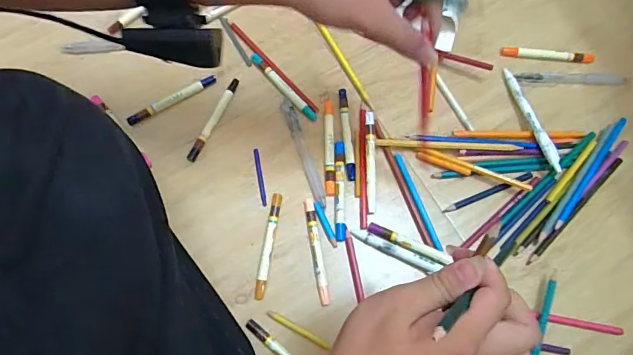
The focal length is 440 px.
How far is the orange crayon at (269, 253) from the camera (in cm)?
45.3
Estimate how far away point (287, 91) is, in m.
0.503
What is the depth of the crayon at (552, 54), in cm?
52.2
